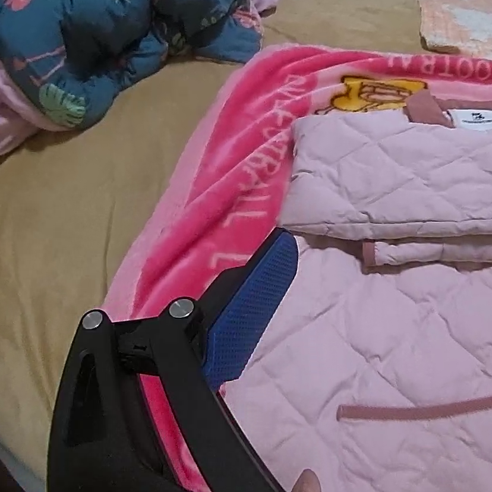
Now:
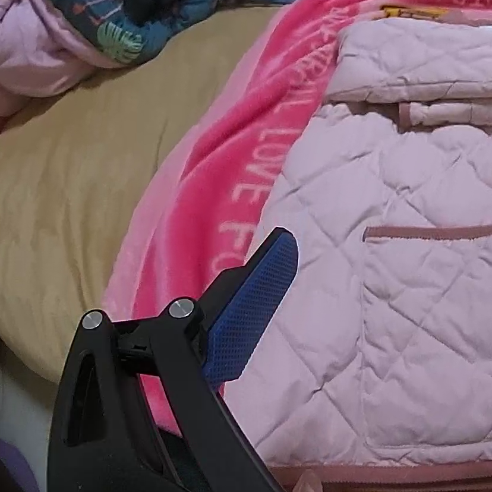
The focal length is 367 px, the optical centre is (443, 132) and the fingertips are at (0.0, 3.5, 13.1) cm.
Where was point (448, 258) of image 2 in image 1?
[426, 442]
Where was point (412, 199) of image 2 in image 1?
[384, 369]
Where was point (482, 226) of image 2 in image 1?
[459, 402]
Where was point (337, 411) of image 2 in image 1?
out of view
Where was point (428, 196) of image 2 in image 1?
[400, 365]
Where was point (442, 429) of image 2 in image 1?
out of view
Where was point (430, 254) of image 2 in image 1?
[408, 440]
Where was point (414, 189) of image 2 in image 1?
[385, 357]
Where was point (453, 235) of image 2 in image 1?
[429, 414]
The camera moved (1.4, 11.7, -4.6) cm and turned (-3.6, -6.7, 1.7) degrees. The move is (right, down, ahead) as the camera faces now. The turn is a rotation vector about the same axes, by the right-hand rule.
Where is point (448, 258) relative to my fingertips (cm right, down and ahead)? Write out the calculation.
Match in image 1: (426, 442)
Lens distortion: too large to triangulate
Depth ≈ 25.1 cm
Right of the camera ≈ 0.3 cm
Down from the camera ≈ 8.9 cm
Offset = (right, down, depth) - fingertips = (0.3, 8.9, 25.1) - (0.0, 3.5, 13.1) = (0.3, 5.4, 12.0) cm
Is that point where the fingertips would close? no
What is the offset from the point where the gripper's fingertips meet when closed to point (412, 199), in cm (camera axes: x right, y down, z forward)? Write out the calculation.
Match in image 1: (384, 369)
Lens distortion: too large to triangulate
Depth ≈ 30.2 cm
Right of the camera = (x - centre x) * depth / focal length = (412 - 443) * 30.2 / 367 = -2.6 cm
Down from the camera = (y - centre y) * depth / focal length = (199 - 132) * 30.2 / 367 = 5.5 cm
Offset = (right, down, depth) - fingertips = (-2.6, 5.5, 30.2) - (0.0, 3.5, 13.1) = (-2.6, 2.0, 17.1) cm
Is that point where the fingertips would close? no
